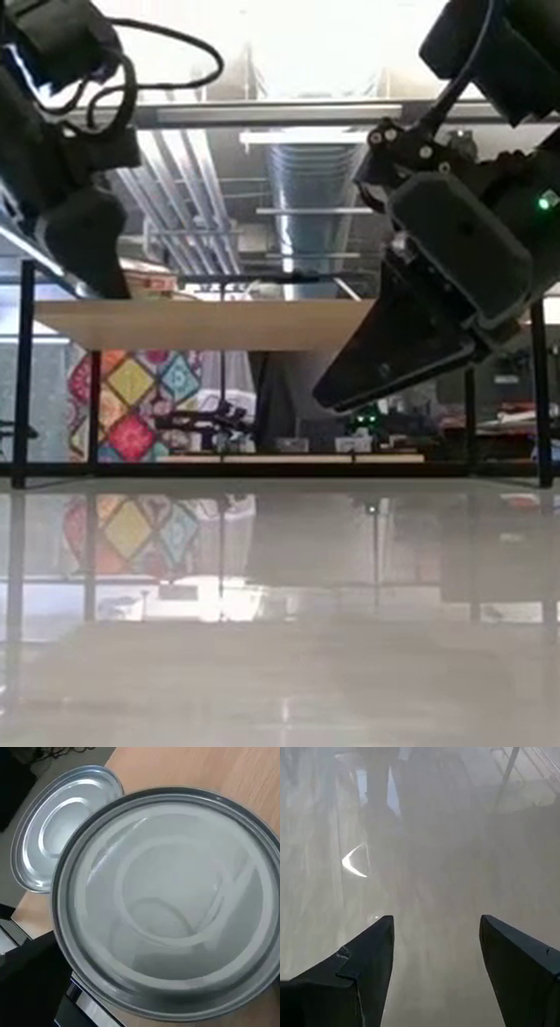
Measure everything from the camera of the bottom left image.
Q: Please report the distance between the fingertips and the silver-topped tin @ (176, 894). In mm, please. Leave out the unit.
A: 30
